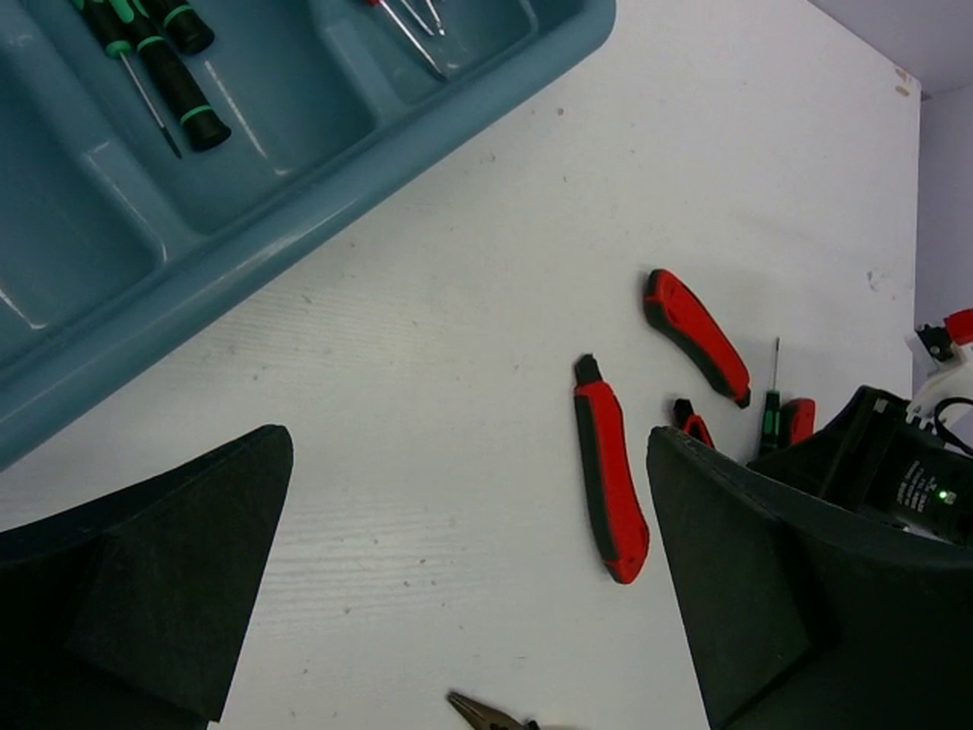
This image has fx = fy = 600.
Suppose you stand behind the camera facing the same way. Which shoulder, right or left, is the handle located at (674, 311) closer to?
Right.
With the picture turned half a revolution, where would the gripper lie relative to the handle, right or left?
Right.
